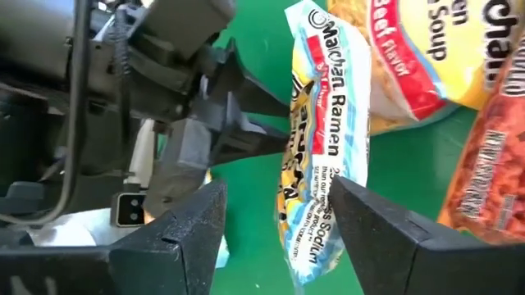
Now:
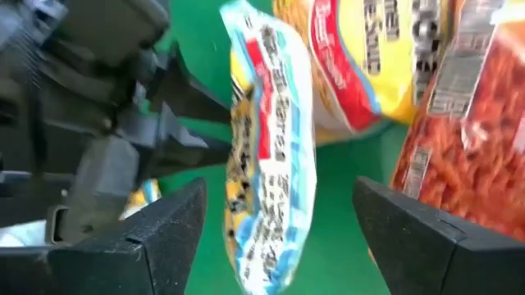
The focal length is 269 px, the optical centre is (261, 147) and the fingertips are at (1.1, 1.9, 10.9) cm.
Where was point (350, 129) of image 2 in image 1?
[413, 115]
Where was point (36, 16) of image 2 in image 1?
[125, 17]
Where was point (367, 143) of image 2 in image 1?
[429, 130]
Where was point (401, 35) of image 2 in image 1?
[470, 17]
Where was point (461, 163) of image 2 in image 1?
out of view
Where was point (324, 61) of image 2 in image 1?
[384, 51]
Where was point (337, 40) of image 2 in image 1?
[398, 29]
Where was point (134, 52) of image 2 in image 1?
[201, 46]
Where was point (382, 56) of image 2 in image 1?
[448, 41]
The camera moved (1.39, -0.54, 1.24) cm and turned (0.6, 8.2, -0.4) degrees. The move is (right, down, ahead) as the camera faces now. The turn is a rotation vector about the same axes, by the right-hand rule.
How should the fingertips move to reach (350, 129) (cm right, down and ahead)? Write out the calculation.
Match in image 1: (413, 115)
Lens distortion: small
Without the rotation = (413, 115) rotated by (-0.6, -8.2, 0.4) degrees = (366, 121)
Shift in x = 366 - 350 = 16 px
Pixels from centre = 366 - 261 = 105 px
Depth = (focal length * move right - pixels from centre * move ahead) / shift = (269 * 1.39 - 105 * 1.24) / 16 = (373.91 - 130.2) / 16 = 243.71 / 16 = 15.2 cm
Right of the camera = (x - centre x) * depth / focal length = (350 - 261) * 15.2 / 269 = 5.0 cm
Down from the camera = (y - centre y) * depth / focal length = (129 - 147) * 15.2 / 269 = -1.0 cm
From the fingertips = (right, down, depth) - fingertips = (5.0, -1.0, 15.2) - (1.1, 1.9, 10.9) = (3.9, -2.9, 4.3) cm
If I closed now, would that point be between the fingertips? no
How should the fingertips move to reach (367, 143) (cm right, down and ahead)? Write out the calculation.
Match in image 1: (429, 130)
Lens distortion: small, but the shift is too small to rely on once the turn is undone
Depth: about 16.9 cm
Right of the camera = (x - centre x) * depth / focal length = (367 - 261) * 16.9 / 269 = 6.7 cm
Down from the camera = (y - centre y) * depth / focal length = (143 - 147) * 16.9 / 269 = -0.3 cm
From the fingertips = (right, down, depth) - fingertips = (6.7, -0.3, 16.9) - (1.1, 1.9, 10.9) = (5.6, -2.2, 6.0) cm
If I closed now, would that point be between the fingertips? no
